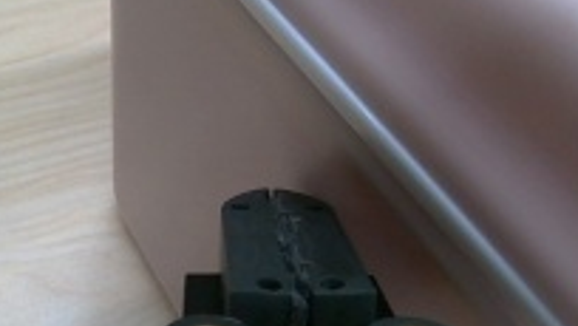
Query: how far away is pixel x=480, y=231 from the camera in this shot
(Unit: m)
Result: around 0.084 m
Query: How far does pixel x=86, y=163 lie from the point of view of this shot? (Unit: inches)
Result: around 8.9 in
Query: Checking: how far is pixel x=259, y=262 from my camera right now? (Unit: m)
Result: around 0.087 m
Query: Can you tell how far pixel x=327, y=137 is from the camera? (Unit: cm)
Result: around 10.1 cm
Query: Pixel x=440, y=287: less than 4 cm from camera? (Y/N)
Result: N
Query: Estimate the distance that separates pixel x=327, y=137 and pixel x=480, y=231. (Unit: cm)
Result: around 2.9 cm
